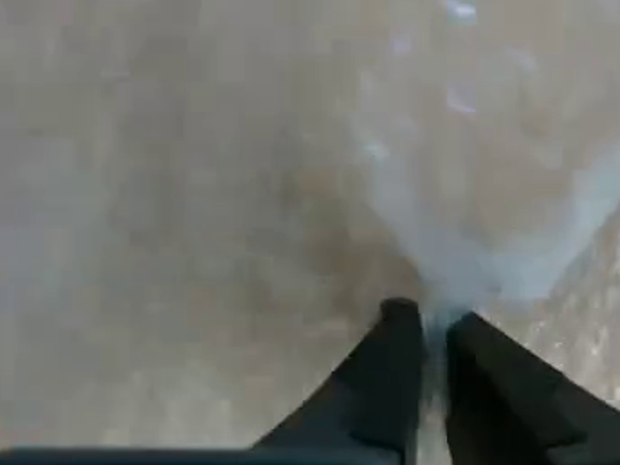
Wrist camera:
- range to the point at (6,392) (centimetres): 11.0
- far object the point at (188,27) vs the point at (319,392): point at (188,27)
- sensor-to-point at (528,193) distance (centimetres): 10.1
